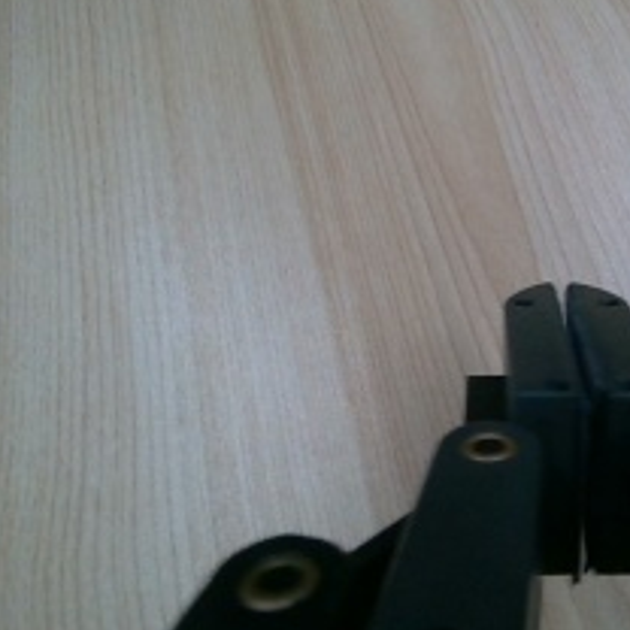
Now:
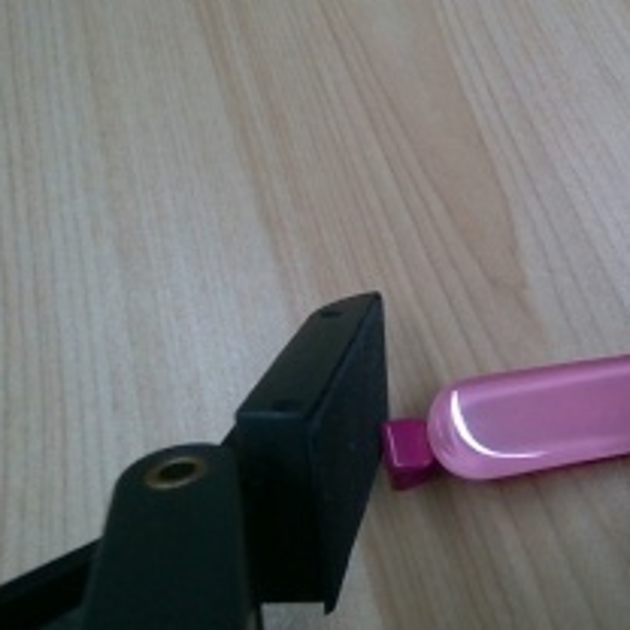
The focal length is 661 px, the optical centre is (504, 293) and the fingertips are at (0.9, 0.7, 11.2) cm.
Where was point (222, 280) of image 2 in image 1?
[277, 310]
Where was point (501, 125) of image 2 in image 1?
[534, 185]
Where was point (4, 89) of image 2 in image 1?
[87, 112]
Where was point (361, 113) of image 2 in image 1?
[409, 163]
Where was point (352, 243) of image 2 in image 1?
[395, 286]
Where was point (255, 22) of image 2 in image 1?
[316, 67]
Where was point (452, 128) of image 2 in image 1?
[491, 185]
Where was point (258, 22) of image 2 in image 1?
[319, 67]
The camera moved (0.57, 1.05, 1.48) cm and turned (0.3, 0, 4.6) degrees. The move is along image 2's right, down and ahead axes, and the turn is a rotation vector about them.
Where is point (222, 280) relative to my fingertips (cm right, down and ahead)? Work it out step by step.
Match in image 1: (277, 310)
Lens distortion: small
Corrected for the turn = (277, 310) rotated by (-0.3, 0, -4.6) degrees = (279, 332)
Shift in x = 279 - 222 = 57 px
Pixels from centre = 279 - 504 = -225 px
Depth = (focal length * move right - pixels from centre * move ahead) / shift = (661 * 0.57 - (-225) * 1.48) / 57 = (376.77 - (-333)) / 57 = 709.77 / 57 = 12.5 cm
Right of the camera = (x - centre x) * depth / focal length = (222 - 504) * 12.5 / 661 = -5.3 cm
Down from the camera = (y - centre y) * depth / focal length = (280 - 293) * 12.5 / 661 = -0.2 cm
Offset = (right, down, depth) - fingertips = (-5.3, -0.2, 12.5) - (0.9, 0.7, 11.2) = (-6.2, -0.9, 1.3) cm
Is that point where the fingertips would close? no
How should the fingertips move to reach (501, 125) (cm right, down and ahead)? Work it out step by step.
Match in image 1: (534, 185)
Lens distortion: small
Corrected for the turn = (534, 185) rotated by (-0.3, 0, -4.6) degrees = (525, 186)
Shift in y = 186 - 125 = 61 px
Pixels from centre = 186 - 293 = -107 px
Depth = (focal length * move down - pixels from centre * move ahead) / shift = (661 * 1.05 - (-107) * 1.48) / 61 = (694.05 - (-158.36)) / 61 = 852.41 / 61 = 14.0 cm
Right of the camera = (x - centre x) * depth / focal length = (501 - 504) * 14.0 / 661 = -0.1 cm
Down from the camera = (y - centre y) * depth / focal length = (125 - 293) * 14.0 / 661 = -3.6 cm
Offset = (right, down, depth) - fingertips = (-0.1, -3.6, 14.0) - (0.9, 0.7, 11.2) = (-1.0, -4.3, 2.8) cm
Is that point where the fingertips would close? no
